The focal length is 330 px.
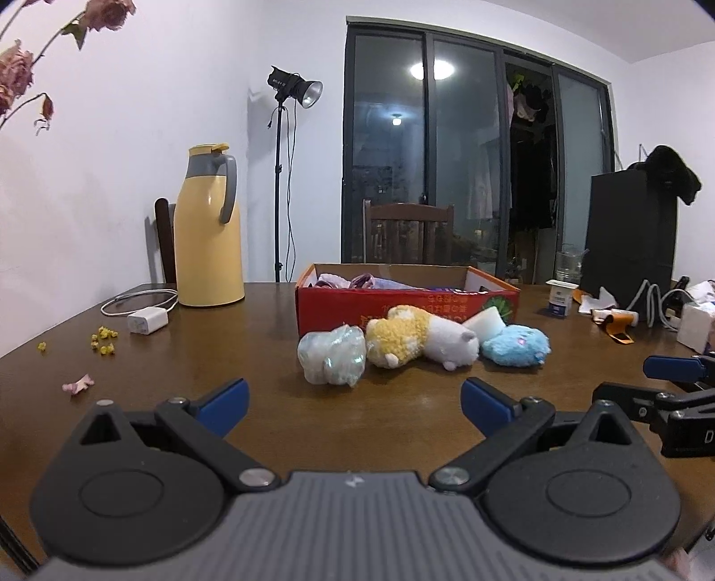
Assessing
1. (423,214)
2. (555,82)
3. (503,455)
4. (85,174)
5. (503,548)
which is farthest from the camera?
(555,82)

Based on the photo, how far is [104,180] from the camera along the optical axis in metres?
0.58

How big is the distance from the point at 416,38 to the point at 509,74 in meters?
1.02

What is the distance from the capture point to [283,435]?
251 millimetres

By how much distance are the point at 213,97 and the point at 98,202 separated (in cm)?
91.9

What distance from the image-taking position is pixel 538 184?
9.354ft

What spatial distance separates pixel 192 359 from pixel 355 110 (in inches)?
83.59

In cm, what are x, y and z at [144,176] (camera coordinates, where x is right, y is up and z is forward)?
(-60.2, 34.9, 76.6)

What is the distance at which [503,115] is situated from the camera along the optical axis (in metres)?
2.00

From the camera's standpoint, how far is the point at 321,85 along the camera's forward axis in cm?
160.5

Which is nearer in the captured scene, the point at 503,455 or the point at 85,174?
the point at 503,455

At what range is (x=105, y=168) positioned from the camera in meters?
0.57

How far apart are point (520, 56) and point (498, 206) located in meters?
1.33

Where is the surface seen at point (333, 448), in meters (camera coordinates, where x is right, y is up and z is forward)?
(-0.017, -0.115, 0.238)

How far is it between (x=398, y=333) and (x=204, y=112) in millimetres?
1311

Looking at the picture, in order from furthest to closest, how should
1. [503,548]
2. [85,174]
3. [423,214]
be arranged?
[423,214] > [85,174] > [503,548]

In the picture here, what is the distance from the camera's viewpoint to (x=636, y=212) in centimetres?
50.3

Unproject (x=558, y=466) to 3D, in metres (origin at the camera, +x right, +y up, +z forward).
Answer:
(0.044, -0.036, 0.056)

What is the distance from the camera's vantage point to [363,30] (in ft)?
5.91

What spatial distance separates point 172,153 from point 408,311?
3.240 ft

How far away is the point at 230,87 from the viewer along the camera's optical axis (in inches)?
54.44

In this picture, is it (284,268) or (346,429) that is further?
(284,268)

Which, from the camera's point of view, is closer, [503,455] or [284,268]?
[503,455]
